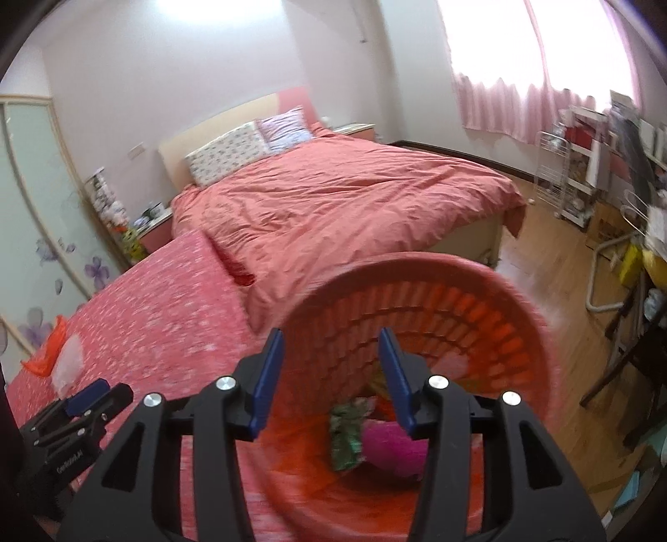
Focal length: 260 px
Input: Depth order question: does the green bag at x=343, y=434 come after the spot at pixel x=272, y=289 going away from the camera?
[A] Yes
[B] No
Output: [B] No
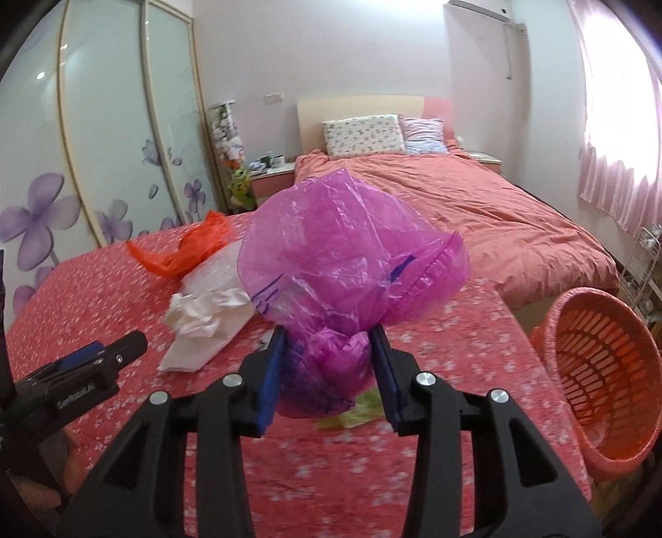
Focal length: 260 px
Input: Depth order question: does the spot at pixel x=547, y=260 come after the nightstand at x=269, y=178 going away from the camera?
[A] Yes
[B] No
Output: [B] No
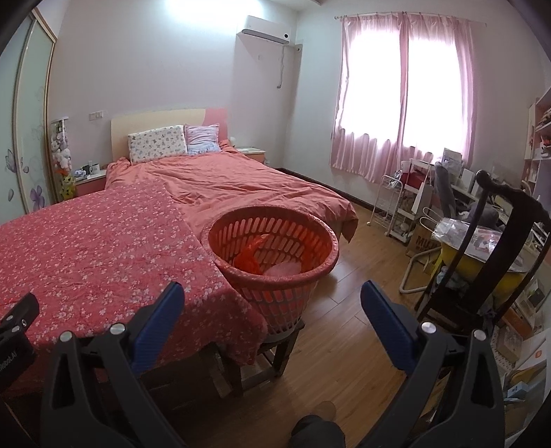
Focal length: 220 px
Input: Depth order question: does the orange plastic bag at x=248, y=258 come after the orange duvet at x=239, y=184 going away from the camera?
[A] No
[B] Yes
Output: [A] No
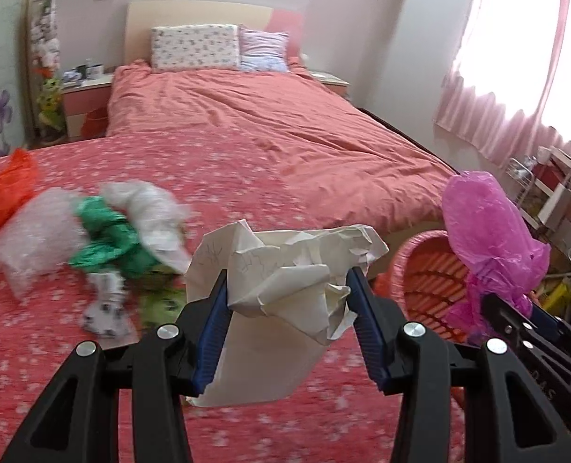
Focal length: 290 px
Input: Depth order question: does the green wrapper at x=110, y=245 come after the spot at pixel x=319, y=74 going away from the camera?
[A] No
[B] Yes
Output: [A] No
